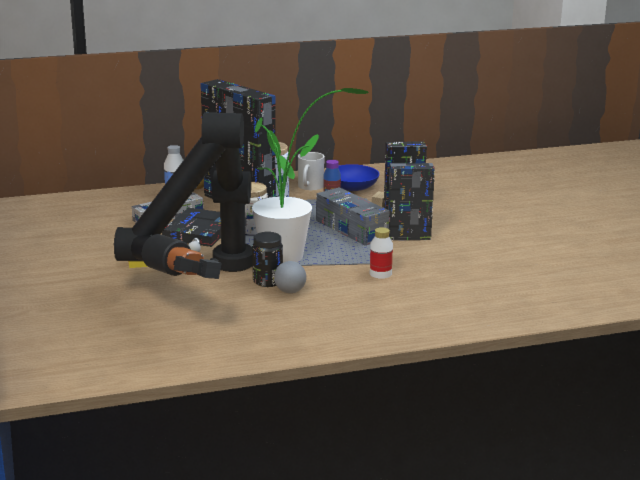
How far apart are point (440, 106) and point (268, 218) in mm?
1004

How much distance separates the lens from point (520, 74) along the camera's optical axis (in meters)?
3.203

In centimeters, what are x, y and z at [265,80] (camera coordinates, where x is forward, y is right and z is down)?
(298.3, -14.8, -43.3)

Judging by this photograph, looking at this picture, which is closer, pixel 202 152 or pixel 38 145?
pixel 202 152

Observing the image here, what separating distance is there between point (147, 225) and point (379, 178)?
89.9 cm

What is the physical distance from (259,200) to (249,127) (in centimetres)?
23.3

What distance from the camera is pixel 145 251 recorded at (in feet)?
6.999

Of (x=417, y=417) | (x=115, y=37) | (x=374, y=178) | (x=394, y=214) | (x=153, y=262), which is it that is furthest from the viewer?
(x=115, y=37)

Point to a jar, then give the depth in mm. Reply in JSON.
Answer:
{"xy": [266, 257], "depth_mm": 2266}

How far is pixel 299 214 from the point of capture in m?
2.355

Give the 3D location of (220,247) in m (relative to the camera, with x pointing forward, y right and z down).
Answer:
(2.394, -0.217, 0.016)

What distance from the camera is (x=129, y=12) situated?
5.124m

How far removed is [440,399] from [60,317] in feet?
4.182

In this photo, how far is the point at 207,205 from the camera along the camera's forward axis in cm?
272.5

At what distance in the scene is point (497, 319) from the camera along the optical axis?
2.176 m

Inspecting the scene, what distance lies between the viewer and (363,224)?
248.3 centimetres

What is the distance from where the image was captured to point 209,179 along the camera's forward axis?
274.4 cm
